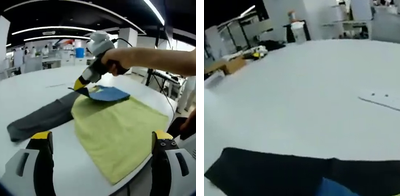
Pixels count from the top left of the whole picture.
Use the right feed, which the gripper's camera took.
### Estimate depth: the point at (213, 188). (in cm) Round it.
24 cm.

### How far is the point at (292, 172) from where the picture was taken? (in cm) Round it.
23 cm.

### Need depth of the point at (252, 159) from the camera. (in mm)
276 mm.

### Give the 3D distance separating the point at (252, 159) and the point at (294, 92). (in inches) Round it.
10 in.

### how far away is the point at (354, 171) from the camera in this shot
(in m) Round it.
0.20 m.

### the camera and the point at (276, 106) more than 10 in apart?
Yes.

